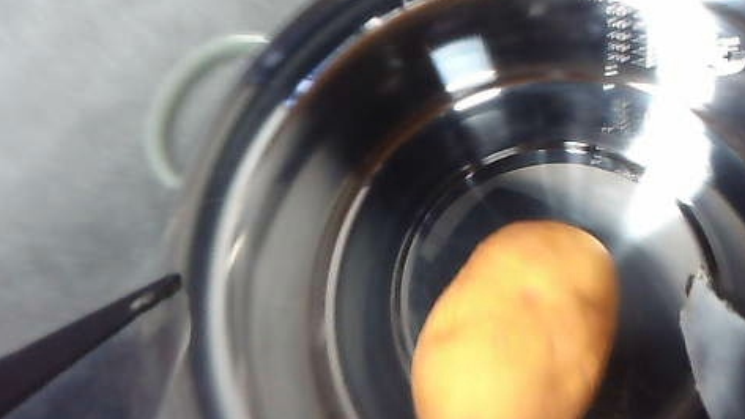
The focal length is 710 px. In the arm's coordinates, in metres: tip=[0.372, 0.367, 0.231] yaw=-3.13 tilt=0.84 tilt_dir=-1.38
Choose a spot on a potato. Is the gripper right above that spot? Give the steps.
Potato: pixel (518, 350)
Spot straight below the gripper: (496, 375)
Gap right in the image ~ 0.007 m
Gap up in the image ~ 0.007 m
Image right, in the arm's axes = (cos(yaw), sin(yaw)) = (cos(-3.13), sin(-3.13)) = (-1.000, -0.012)
Image up, in the arm's axes = (-sin(yaw), cos(yaw)) = (0.012, -1.000)
Move = gap right * image right + gap up * image up = 0.007 * (-1.000, -0.012) + 0.007 * (0.012, -1.000) = (-0.007, -0.007) m
Goal = tip + move = (0.372, 0.367) + (-0.007, -0.007) = (0.365, 0.360) m
Length of the move = sqrt((-0.007)**2 + (-0.007)**2) = 0.010 m
Lined up (within 0.02 m)? 0.010 < 0.02, so yes
